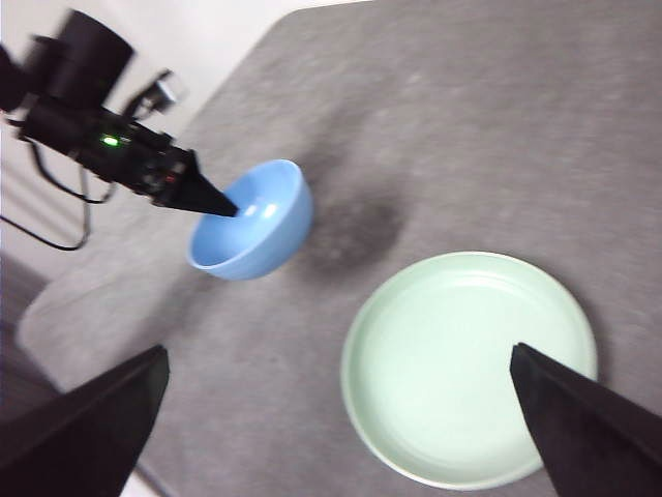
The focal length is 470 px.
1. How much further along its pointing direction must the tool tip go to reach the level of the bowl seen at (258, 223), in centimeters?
38.1 centimeters
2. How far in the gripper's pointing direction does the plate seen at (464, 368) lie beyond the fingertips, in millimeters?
226 millimeters
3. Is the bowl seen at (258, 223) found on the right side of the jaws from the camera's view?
No
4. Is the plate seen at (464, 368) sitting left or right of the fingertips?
Right
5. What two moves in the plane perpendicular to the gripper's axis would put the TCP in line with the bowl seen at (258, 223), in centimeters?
8.9 centimeters left and 8.8 centimeters down
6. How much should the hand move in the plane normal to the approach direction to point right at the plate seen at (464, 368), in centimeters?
10.6 centimeters right and 16.6 centimeters down
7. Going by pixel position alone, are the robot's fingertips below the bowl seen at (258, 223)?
Yes
